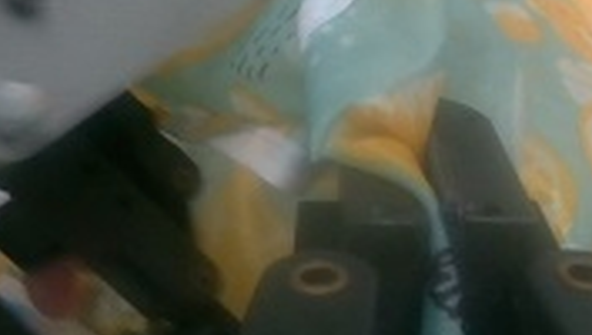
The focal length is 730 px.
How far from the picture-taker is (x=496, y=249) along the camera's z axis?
0.261 feet

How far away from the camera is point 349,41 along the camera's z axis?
11.6 cm

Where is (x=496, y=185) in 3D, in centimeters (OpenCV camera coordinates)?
(2.4, 0.2, 8.7)

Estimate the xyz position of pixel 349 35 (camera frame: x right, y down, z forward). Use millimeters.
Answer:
(9, -22, 118)

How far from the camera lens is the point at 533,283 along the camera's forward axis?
71 mm

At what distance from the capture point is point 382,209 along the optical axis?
0.286 feet

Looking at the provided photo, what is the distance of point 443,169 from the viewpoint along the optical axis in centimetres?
9.1

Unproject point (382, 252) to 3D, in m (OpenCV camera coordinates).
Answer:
(0.010, 0.010, 0.084)

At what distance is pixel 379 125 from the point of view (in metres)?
0.10

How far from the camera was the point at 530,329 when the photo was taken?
70mm

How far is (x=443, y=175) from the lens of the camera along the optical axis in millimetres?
90

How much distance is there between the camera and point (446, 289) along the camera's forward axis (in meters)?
0.08
